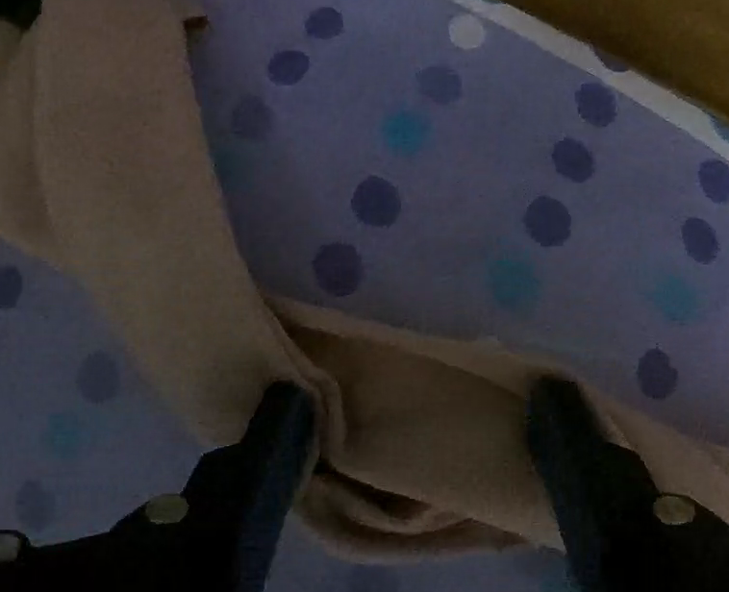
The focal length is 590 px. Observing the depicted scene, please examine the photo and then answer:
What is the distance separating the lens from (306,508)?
0.123 metres

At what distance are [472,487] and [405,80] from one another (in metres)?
0.106

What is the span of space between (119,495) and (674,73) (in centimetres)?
17.9

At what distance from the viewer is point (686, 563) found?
65mm

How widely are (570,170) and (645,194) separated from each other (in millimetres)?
22

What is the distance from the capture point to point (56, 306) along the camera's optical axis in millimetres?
141

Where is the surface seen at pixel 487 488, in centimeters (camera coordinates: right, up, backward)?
(2.6, -4.2, -12.0)

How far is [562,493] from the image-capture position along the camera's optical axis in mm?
98

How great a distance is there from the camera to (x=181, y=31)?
0.155 meters

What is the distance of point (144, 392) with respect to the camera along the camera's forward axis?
0.443 feet

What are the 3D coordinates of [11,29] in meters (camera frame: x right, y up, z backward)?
(-0.121, 0.085, -0.157)

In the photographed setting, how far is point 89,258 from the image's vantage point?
0.137 meters

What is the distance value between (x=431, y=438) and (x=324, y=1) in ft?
0.418

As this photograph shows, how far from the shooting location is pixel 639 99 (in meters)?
0.149
